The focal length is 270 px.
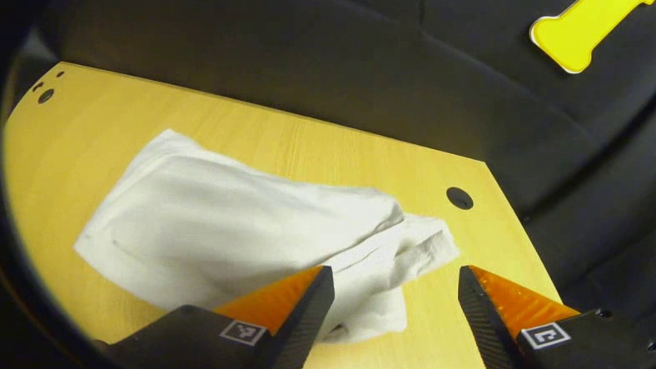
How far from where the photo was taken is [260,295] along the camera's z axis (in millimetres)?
122

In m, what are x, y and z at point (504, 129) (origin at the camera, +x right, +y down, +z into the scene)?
(0.302, -0.105, 0.378)

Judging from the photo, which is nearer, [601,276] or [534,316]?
[534,316]

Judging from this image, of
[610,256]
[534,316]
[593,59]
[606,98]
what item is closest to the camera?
[534,316]

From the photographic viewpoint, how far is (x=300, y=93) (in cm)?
36.5

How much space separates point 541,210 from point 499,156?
292 millimetres

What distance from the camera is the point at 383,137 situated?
44.2 cm

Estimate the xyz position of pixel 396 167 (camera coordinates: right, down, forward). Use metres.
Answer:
(0.109, -0.031, 0.411)

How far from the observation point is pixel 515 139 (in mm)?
396

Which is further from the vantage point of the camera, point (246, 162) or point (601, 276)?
point (601, 276)

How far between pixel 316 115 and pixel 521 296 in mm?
388

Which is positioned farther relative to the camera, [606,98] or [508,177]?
[508,177]

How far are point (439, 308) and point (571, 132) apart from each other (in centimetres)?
45.3

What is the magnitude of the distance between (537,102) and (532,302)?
397 millimetres

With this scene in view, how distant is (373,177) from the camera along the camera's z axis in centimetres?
38.1

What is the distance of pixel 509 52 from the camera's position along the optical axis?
9.69 inches

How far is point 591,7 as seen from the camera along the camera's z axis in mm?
138

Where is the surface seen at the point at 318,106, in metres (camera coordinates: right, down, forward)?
(-0.018, -0.133, 0.389)

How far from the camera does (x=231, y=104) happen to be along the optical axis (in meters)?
0.405

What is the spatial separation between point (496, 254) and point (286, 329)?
0.362 meters

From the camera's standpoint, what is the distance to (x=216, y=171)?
0.304m

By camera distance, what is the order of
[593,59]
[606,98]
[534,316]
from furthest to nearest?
[606,98] > [593,59] > [534,316]
